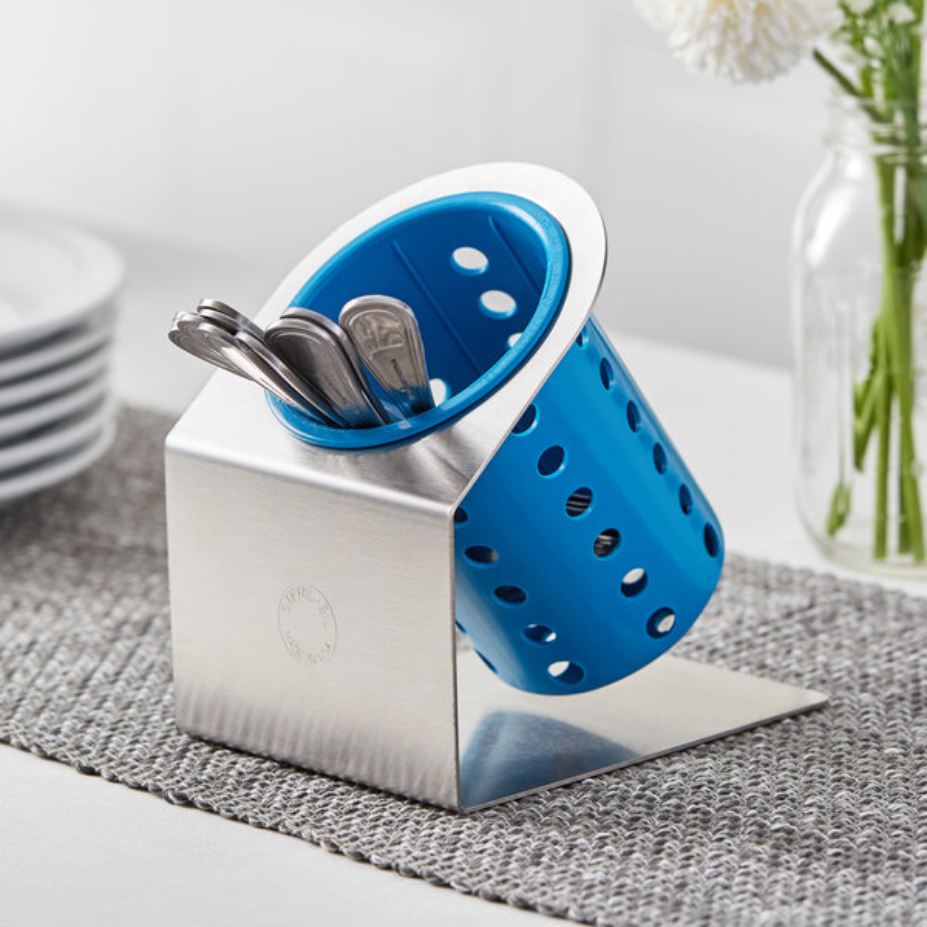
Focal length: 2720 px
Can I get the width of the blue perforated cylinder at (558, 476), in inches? Around 4.3 in, I'd say.
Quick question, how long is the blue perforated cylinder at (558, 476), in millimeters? 163 mm end to end.
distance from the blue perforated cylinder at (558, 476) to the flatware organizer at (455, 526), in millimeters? roughly 35 mm
